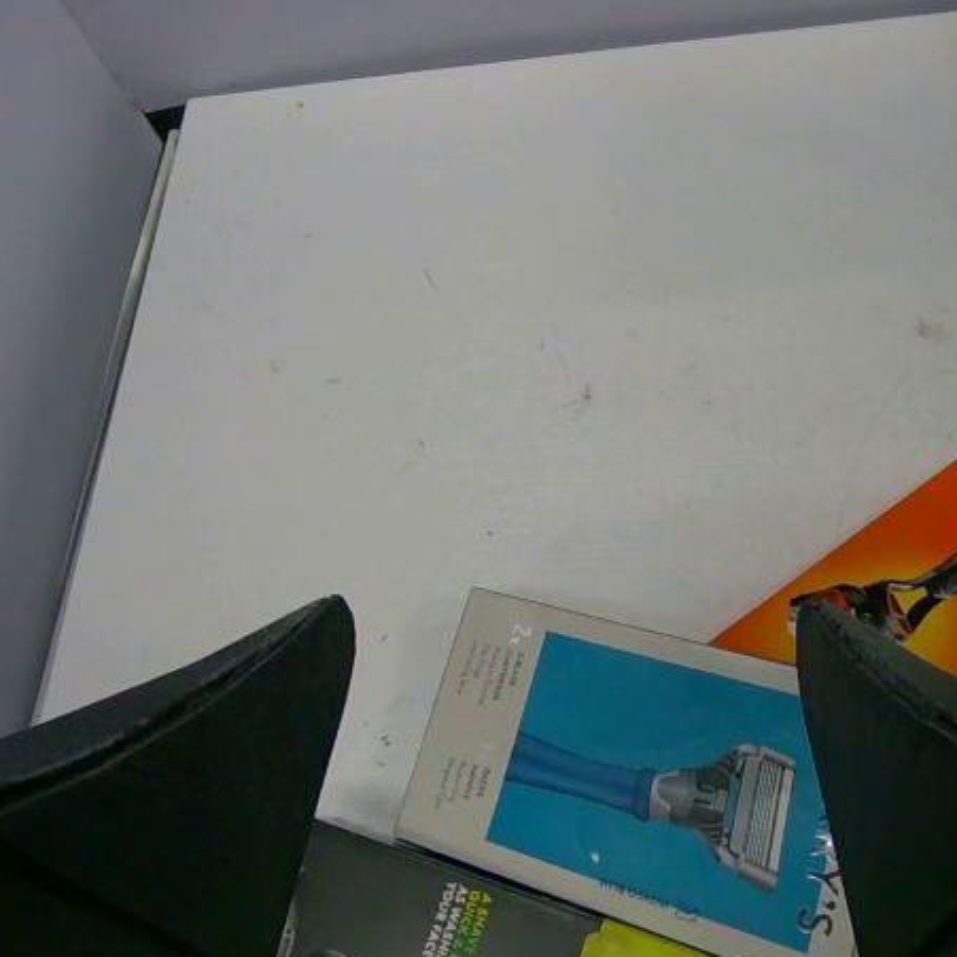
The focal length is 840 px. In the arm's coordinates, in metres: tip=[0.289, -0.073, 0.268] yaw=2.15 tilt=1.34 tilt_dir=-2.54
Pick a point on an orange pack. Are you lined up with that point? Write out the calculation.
Orange pack: pixel (955, 571)
Spot straight below the gripper: (643, 783)
Offset right in the image ≈ 0.142 m
Offset up in the image ≈ 0.095 m
Image right, in the arm's axes = (cos(yaw), sin(yaw)) = (cos(2.15), sin(2.15)) = (-0.547, 0.837)
Image up, in the arm's axes = (-sin(yaw), cos(yaw)) = (-0.837, -0.547)
Move = offset right · image right + offset up · image up = 0.142 · (-0.547, 0.837) + 0.095 · (-0.837, -0.547) = (-0.157, 0.067) m
New position = tip + move = (0.289, -0.073) + (-0.157, 0.067) = (0.132, -0.006) m
Distance to move = √((-0.157)² + 0.067²) = 0.171 m
Lined up (within 0.02 m)? 0.171 ≥ 0.02, so no
